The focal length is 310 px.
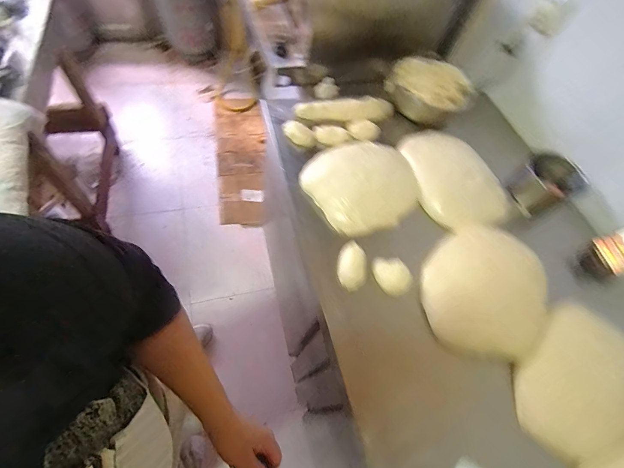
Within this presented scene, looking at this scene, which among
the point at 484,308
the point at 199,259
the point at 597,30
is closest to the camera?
the point at 484,308

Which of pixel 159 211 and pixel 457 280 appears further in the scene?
pixel 159 211

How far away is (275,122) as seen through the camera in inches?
36.00

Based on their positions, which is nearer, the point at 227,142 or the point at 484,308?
the point at 484,308

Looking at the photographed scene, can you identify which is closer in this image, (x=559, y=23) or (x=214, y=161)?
(x=559, y=23)

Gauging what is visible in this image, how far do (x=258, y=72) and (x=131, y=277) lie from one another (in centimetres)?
212.0

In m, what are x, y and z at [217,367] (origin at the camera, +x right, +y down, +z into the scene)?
(-0.378, 0.537, 1.260)

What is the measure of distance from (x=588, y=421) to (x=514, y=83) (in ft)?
3.327

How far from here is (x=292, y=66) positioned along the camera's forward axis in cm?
106.0

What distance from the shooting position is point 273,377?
3.874 ft

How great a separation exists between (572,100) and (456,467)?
129.1cm

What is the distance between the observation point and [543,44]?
3.197 ft

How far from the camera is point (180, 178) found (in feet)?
5.698

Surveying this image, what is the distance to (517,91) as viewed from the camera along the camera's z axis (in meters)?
1.119

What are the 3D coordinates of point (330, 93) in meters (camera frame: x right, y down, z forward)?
(0.067, -0.503, 1.123)

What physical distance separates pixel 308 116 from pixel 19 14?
1.082 m

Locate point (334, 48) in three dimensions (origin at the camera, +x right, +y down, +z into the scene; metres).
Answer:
(0.075, -0.619, 1.045)

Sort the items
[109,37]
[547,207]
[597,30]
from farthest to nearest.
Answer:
[109,37] → [597,30] → [547,207]

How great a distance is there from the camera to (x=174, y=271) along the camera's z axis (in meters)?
1.469

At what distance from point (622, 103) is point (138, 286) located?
150.8 centimetres

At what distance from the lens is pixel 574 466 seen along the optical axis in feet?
1.869

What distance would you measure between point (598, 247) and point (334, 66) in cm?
94.4

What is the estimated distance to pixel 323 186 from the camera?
2.419ft
